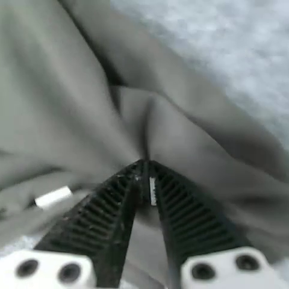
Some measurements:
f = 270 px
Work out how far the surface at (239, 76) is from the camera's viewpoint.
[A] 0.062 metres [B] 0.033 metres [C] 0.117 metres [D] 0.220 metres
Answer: [C]
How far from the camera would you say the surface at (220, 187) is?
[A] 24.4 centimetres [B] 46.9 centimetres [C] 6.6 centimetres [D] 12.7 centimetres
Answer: [D]
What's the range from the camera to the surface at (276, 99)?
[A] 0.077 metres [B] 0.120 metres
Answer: [B]
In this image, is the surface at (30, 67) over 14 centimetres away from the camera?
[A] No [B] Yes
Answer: [A]
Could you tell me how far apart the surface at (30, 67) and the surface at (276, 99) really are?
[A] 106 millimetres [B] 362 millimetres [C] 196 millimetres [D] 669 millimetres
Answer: [A]
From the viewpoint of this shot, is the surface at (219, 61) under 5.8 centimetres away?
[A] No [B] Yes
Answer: [A]
